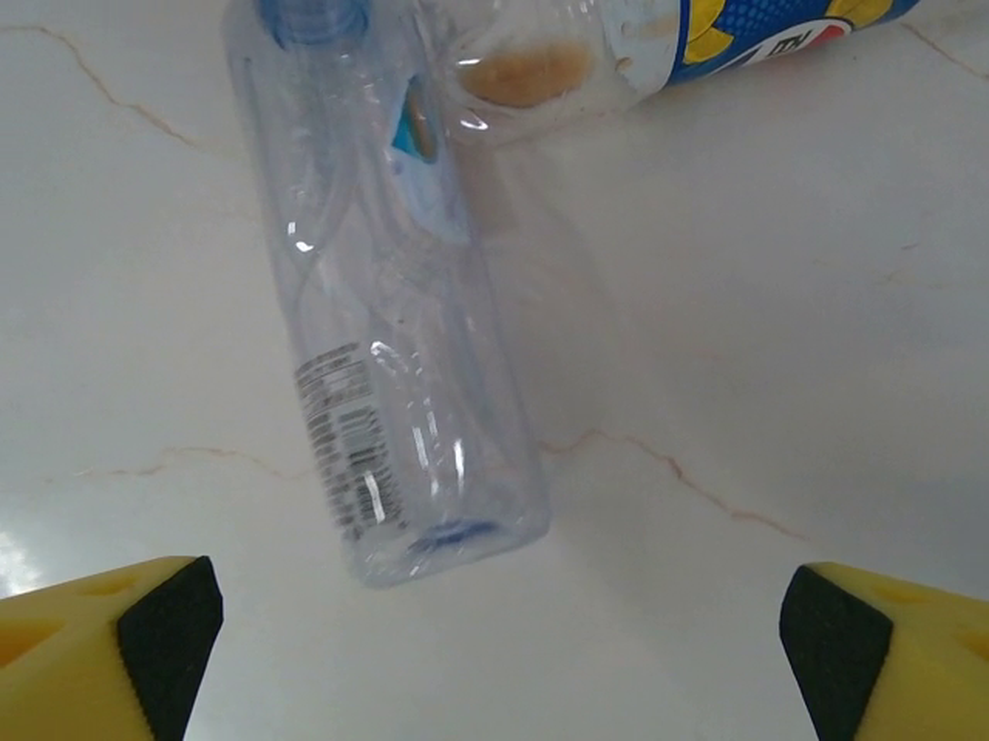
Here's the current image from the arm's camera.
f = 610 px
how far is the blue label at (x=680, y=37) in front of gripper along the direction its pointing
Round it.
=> 0.11 meters
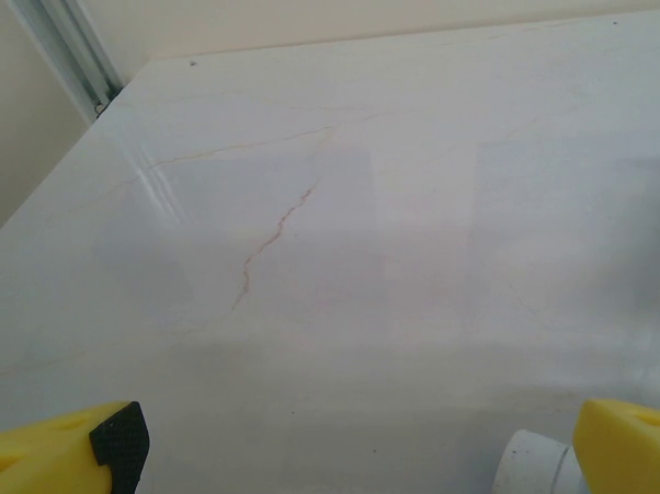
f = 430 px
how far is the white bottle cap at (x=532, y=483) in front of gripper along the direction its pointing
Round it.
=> 0.02 meters
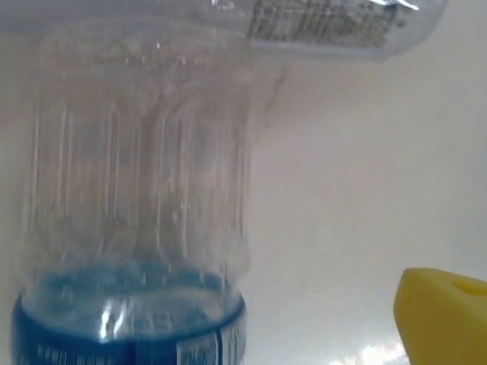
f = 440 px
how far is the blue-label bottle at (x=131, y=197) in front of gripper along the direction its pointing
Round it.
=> 0.06 meters
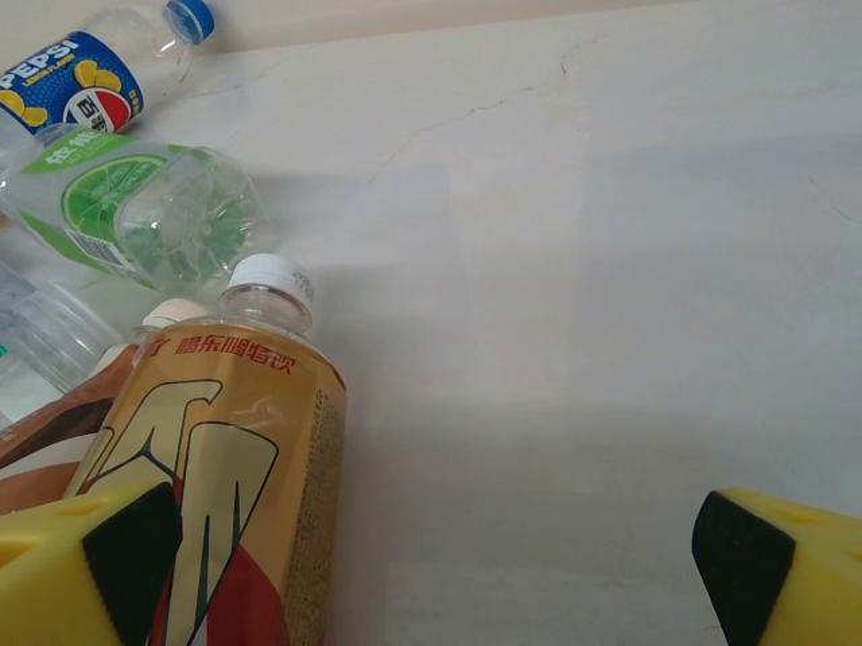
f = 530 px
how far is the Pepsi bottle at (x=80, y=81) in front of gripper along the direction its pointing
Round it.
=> 0.28 meters
